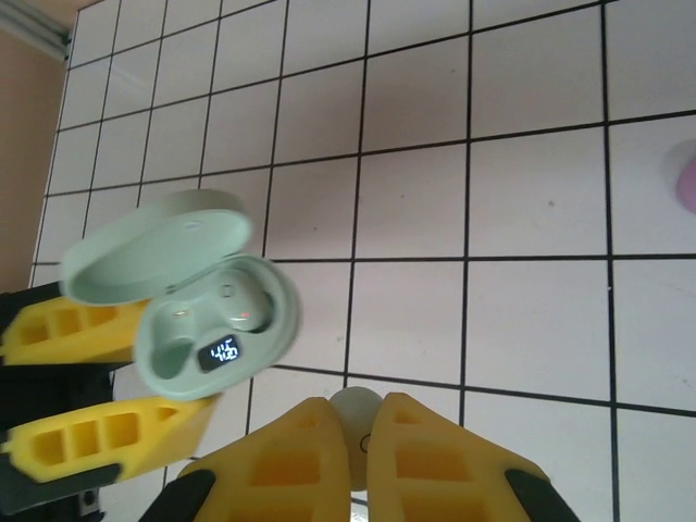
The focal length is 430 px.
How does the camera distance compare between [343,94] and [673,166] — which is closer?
[673,166]

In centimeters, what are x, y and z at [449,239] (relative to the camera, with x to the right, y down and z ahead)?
(8.3, -2.1, 35.1)

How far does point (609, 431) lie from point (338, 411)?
0.278 meters

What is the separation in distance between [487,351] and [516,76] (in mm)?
223

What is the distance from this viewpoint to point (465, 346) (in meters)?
0.332

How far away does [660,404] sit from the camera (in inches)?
10.75

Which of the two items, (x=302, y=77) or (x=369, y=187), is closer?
(x=369, y=187)

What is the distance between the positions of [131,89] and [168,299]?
54.6 centimetres

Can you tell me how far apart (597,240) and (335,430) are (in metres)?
0.295

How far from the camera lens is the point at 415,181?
0.372m

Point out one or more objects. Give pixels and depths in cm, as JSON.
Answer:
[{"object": "case", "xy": [212, 326], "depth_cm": 14.1}]

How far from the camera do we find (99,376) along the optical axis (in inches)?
7.20

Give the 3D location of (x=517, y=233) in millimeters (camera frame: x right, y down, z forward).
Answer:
(130, -25, 328)

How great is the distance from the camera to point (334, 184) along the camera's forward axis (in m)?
0.408

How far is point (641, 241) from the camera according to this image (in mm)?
292

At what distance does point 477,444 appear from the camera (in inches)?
2.73

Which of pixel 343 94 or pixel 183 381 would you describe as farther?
pixel 343 94

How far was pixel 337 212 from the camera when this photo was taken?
0.401 metres
